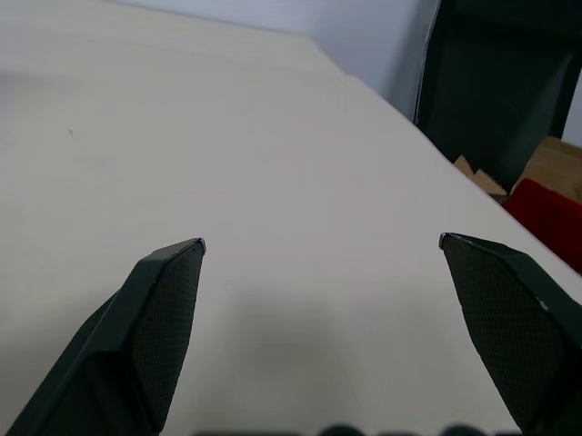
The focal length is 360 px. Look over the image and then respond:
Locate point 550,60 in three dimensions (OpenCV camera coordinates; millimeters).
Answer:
(589, -351, 791)

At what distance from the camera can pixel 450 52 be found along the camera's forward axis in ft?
2.563

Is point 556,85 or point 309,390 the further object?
point 556,85

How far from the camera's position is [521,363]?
71mm

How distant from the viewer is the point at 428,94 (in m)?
0.810

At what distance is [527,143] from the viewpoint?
87.4 centimetres

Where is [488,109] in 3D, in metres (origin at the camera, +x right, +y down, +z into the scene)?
(0.468, -0.250, 0.822)

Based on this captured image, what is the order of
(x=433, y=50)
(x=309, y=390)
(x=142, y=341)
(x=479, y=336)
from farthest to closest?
(x=433, y=50)
(x=309, y=390)
(x=479, y=336)
(x=142, y=341)

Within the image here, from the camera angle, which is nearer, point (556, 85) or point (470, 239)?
point (470, 239)

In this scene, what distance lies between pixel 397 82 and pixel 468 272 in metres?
0.828

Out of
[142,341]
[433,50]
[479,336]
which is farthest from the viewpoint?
[433,50]

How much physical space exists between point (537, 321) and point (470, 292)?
23 mm

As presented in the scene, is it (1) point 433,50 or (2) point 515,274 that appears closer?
(2) point 515,274

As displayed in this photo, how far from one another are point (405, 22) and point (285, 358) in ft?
2.745

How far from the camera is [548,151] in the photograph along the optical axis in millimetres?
791

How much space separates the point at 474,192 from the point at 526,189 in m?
0.582

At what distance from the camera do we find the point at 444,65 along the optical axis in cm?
78.9

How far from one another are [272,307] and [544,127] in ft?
3.239

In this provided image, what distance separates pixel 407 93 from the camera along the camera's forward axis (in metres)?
0.835

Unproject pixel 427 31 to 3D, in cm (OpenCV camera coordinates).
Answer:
(31.1, -41.1, 78.2)

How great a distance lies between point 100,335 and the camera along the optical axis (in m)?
0.060

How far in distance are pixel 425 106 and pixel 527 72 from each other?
238 mm

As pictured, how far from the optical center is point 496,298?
3.09 inches
